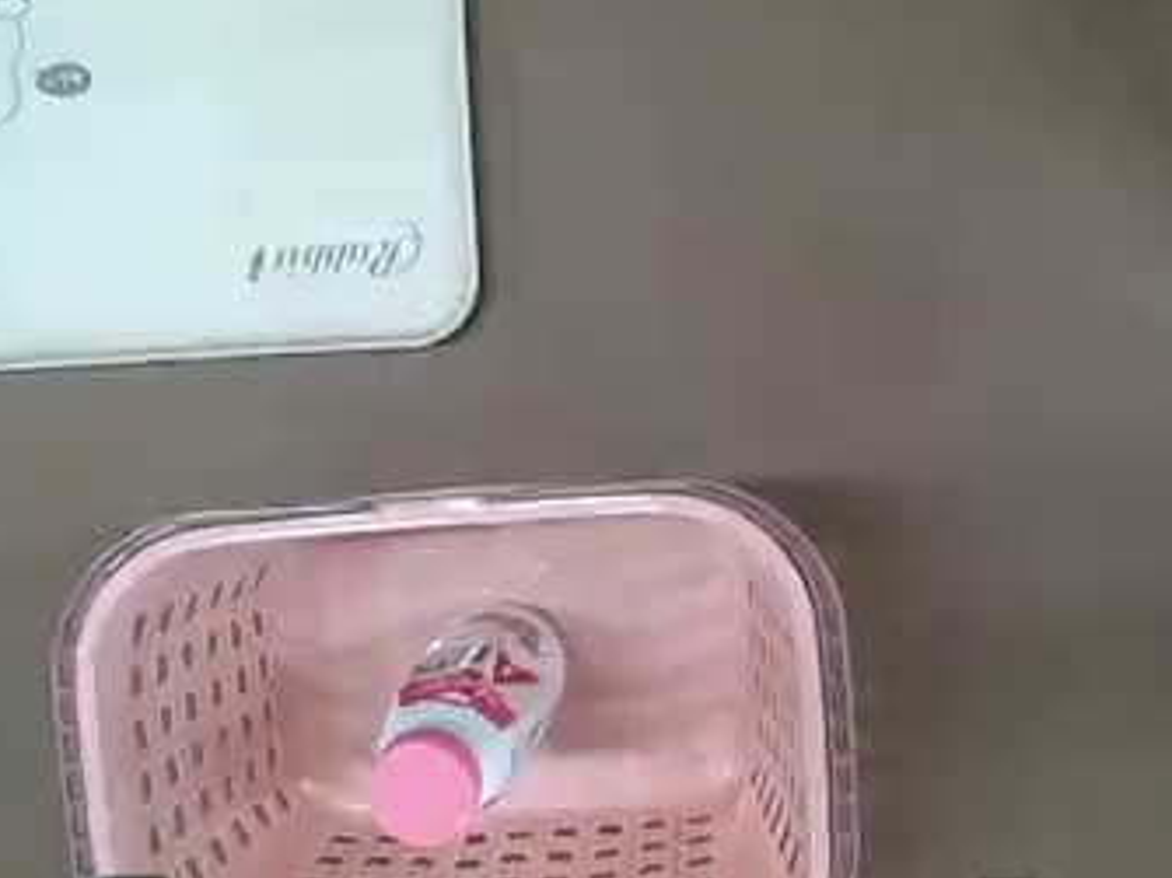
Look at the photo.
When the pink cap and the pink basket are compared by camera distance, the farther is the pink basket.
The pink cap is roughly 38 mm across.
